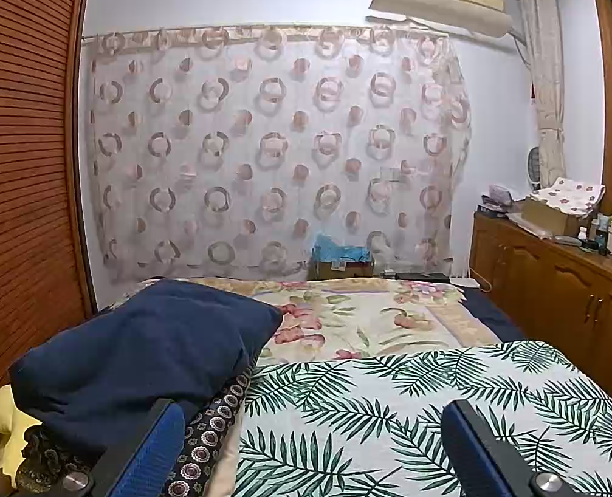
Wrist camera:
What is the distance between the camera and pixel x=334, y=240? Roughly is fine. Approx. 84 inches.
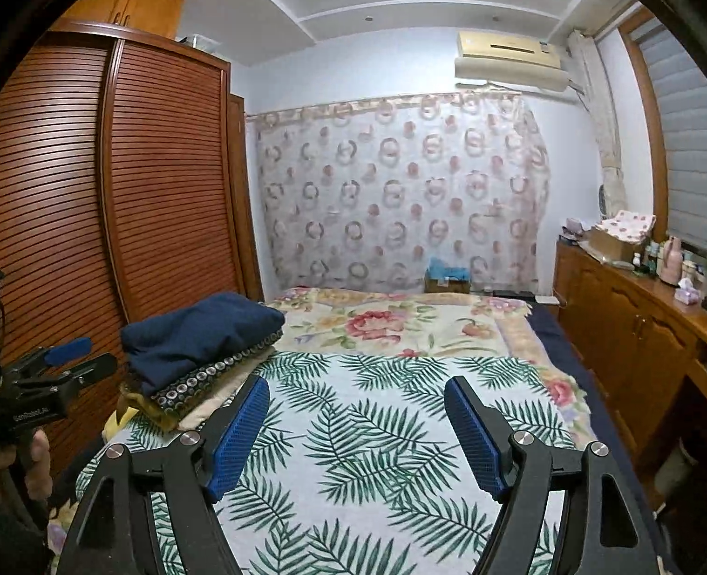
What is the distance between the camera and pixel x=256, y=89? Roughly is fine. Approx. 77 inches.
